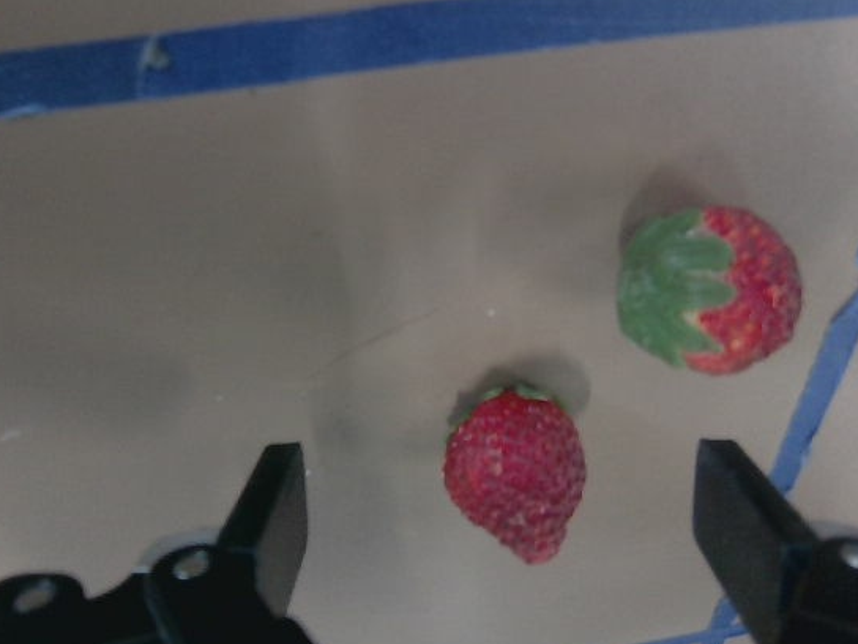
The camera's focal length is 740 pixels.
**Question:** Tell me if the strawberry at (x=708, y=280) is further right than the fingers. Reply YES or NO.
**Answer:** YES

**Question:** Find the depth of the strawberry at (x=708, y=280). Roughly is fine. Tell me briefly.
**Answer:** About 127 mm from the camera.

**Question:** From the wrist camera's point of view, how high or low is the strawberry at (x=708, y=280) relative to the gripper's aim? Roughly is fine. Tell me briefly.
**Answer:** Looks like 46 mm up.

